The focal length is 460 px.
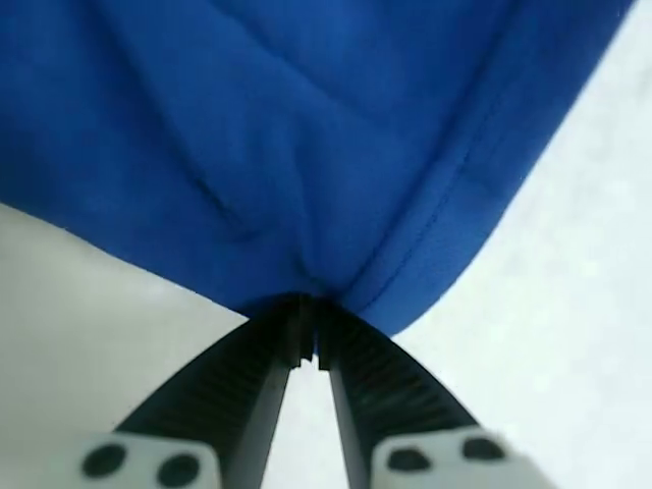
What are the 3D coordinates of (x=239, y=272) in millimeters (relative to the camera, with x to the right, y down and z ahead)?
(-29, 8, 135)

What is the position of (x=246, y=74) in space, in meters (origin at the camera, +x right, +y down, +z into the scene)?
(-0.023, -0.044, 0.119)

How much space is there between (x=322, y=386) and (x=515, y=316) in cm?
6.5

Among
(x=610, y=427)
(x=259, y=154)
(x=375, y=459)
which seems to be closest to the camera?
(x=375, y=459)

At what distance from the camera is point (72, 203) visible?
0.13m

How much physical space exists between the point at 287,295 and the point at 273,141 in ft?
0.15

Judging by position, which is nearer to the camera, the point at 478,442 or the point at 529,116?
the point at 478,442

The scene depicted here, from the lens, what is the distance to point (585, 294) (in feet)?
0.46

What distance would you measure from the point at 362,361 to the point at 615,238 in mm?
87

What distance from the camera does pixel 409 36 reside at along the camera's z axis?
0.387ft

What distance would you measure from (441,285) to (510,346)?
0.102 feet

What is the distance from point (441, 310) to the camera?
14.2 centimetres

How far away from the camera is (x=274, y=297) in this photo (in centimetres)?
13.7

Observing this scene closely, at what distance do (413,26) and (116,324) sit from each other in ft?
0.40

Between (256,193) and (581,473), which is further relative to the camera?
(581,473)

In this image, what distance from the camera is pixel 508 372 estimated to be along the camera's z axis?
0.482 feet

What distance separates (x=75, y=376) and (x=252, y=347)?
0.08 m

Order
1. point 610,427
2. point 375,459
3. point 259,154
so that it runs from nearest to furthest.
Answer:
point 375,459, point 259,154, point 610,427

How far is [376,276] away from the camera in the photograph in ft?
0.44

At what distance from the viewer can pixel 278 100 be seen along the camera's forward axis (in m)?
0.12

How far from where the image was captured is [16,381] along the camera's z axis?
15.0 centimetres

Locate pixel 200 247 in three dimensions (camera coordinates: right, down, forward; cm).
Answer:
(-3.9, 0.1, 13.3)

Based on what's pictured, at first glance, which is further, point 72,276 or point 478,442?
point 72,276
